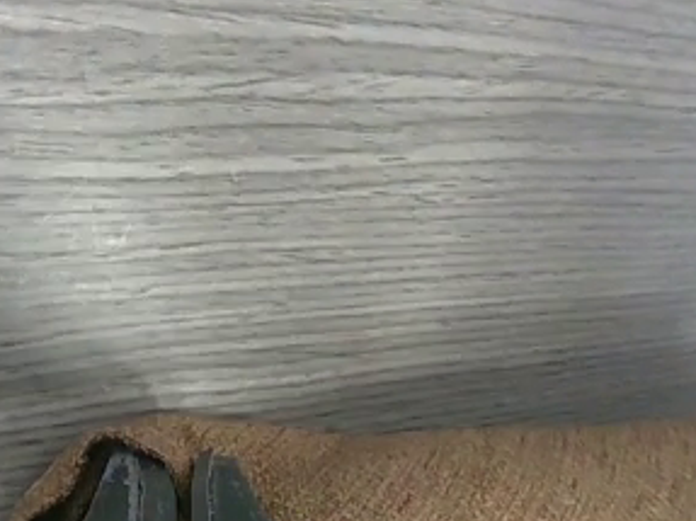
The estimated depth of the spot at <195, 185> from the camera is 145 millimeters.
Of the spot at <624, 161> and the spot at <153, 88>, the one with the larger depth is the spot at <624, 161>.
The z-distance from the camera to the spot at <224, 37> is 142 millimeters.
The scene depth at the spot at <665, 170> is 216 millimeters.
In this image, the depth of the spot at <161, 163> is roughly 141 millimeters.
In camera coordinates, the spot at <248, 318> has a depth of 158 millimeters.
The spot at <248, 318> and the spot at <153, 88> are 42 millimeters apart.
